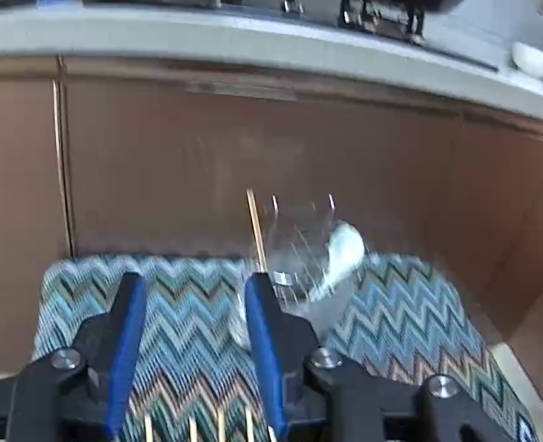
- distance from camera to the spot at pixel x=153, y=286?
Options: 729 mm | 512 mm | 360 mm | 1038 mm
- 512 mm
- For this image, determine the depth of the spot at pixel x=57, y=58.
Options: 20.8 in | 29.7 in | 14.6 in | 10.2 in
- 14.6 in
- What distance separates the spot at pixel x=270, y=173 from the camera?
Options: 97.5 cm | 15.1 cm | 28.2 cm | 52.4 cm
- 52.4 cm
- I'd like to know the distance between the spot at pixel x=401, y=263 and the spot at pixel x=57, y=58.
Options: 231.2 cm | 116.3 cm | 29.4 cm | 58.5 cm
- 58.5 cm
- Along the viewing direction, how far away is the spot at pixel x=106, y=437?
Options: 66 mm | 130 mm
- 66 mm
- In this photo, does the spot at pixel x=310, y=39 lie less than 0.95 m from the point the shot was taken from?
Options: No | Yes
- Yes
